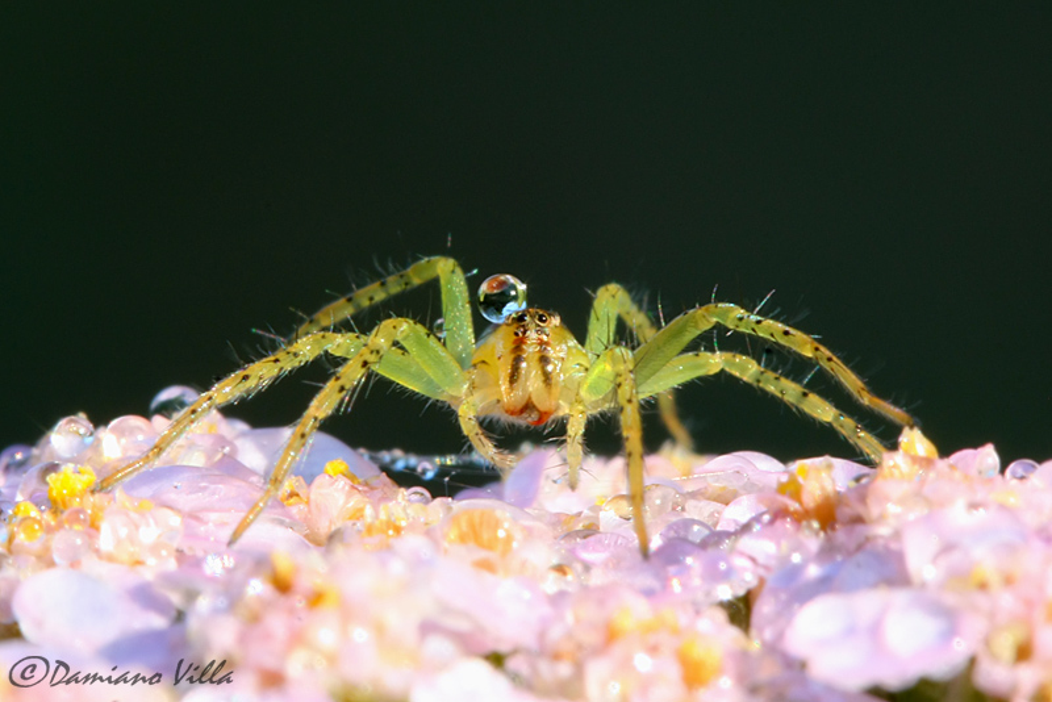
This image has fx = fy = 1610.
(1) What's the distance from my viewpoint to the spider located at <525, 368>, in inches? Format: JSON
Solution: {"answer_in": 1.5}
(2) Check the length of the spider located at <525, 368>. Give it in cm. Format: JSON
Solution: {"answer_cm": 1.9}
